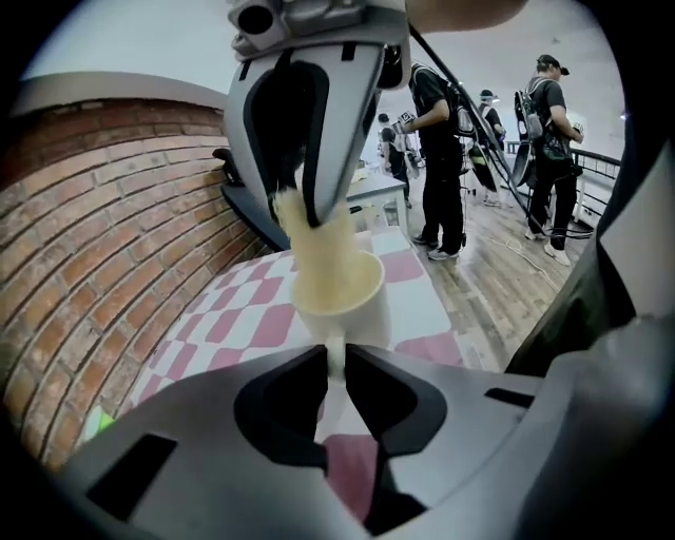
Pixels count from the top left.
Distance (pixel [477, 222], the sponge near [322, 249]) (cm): 263
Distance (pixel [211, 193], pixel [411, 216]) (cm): 258
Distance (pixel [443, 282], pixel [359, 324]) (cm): 137
